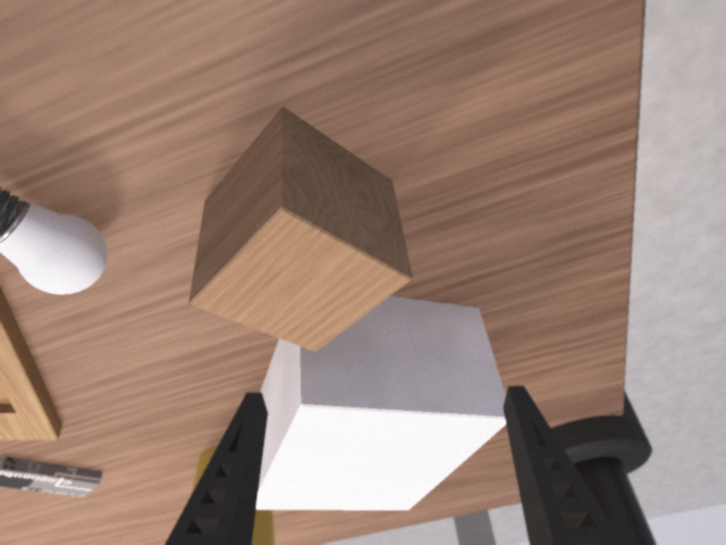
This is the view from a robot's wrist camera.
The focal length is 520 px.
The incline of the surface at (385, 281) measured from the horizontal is 0 degrees.
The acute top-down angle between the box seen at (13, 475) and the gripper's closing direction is 42 degrees.
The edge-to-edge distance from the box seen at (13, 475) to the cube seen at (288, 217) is 10 inches.
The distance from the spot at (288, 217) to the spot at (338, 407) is 3 inches.
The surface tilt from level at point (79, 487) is 1 degree.
